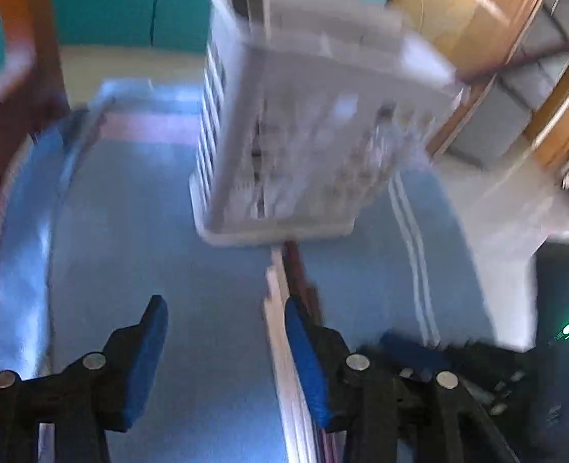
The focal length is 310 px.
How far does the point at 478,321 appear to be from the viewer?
0.266 metres

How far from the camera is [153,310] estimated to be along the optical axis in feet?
0.332

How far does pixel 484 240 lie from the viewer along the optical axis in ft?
4.106

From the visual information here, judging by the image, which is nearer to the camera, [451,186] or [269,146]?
[269,146]

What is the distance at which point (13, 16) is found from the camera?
11.7 centimetres

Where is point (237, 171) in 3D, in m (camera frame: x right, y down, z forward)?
(-0.025, -0.033, 0.169)

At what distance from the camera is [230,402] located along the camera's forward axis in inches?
6.72

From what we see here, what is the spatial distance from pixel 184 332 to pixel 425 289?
21.2 centimetres

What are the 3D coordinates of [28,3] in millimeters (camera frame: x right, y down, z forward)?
(-167, -163, 117)

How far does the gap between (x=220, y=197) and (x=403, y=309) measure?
6.99 inches

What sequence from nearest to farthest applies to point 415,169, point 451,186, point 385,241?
point 385,241 < point 415,169 < point 451,186

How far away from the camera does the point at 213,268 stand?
0.702ft

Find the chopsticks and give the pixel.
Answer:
(288, 355)

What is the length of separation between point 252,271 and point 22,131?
191 mm

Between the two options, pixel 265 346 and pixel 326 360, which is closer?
pixel 326 360

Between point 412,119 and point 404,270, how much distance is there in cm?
14.7

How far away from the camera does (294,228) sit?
24.9cm

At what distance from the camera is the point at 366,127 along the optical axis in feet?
0.538
